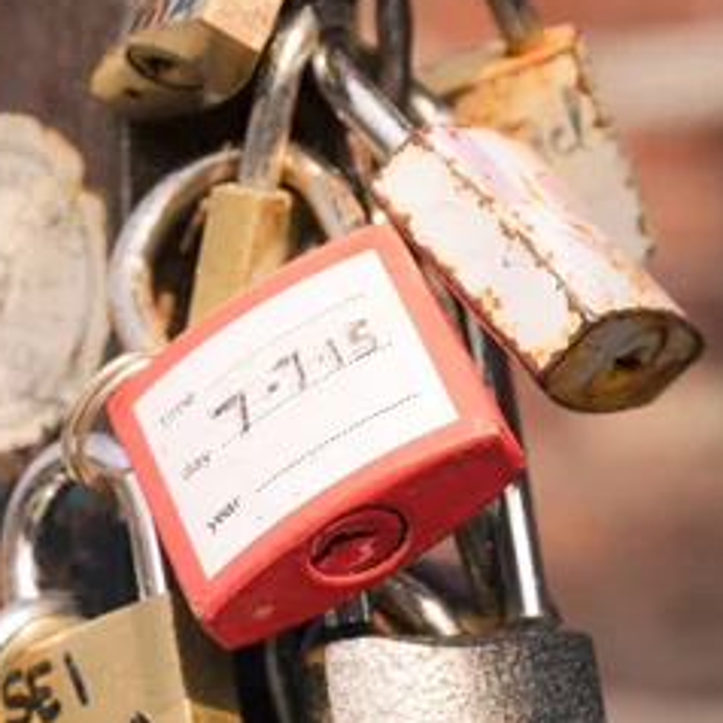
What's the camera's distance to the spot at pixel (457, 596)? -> 478 mm
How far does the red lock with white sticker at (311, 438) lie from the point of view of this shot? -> 427 mm
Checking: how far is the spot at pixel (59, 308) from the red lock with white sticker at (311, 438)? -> 74 mm
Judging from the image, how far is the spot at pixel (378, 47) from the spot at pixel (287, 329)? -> 66 mm
